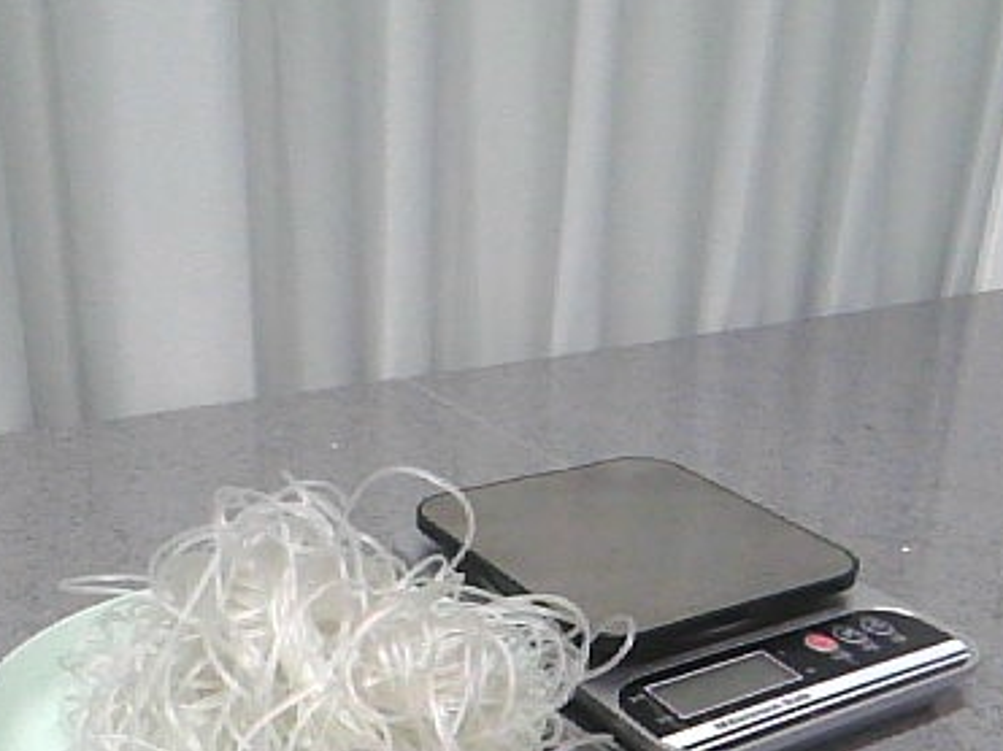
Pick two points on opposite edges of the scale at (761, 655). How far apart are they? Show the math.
Physical size ≈ 17.8 cm
Opposite edges: (474, 516), (878, 718)
Size in the image = √((878 − 474)² + (718 − 516)²) = 452 px
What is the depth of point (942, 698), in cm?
49.3
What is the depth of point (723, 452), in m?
0.744
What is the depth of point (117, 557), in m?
0.584
